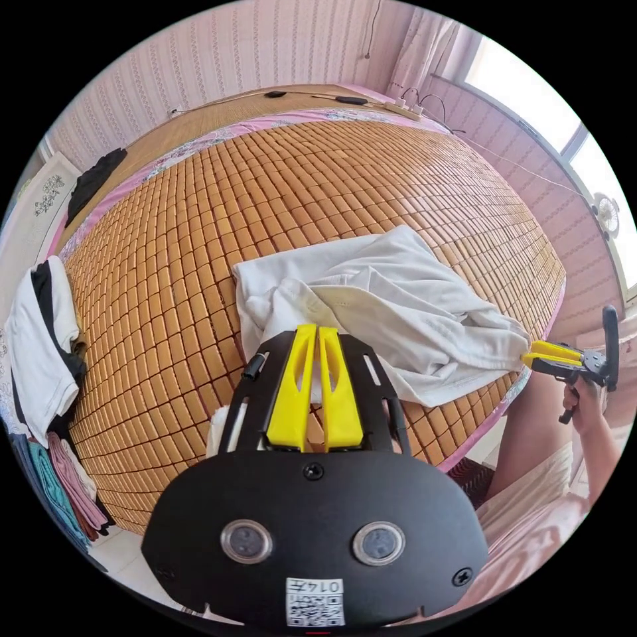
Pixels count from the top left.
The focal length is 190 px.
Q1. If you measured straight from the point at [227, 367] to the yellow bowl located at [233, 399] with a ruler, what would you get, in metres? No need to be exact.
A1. I can't see the yellow bowl here.

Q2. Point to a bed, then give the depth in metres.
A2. [198, 217], 0.24 m

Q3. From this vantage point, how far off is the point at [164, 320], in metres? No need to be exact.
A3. 0.20 m

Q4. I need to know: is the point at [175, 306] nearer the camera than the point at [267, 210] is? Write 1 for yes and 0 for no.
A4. 1

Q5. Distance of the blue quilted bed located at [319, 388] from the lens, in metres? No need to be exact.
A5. I'd need a view that shows the blue quilted bed, and this one doesn't.

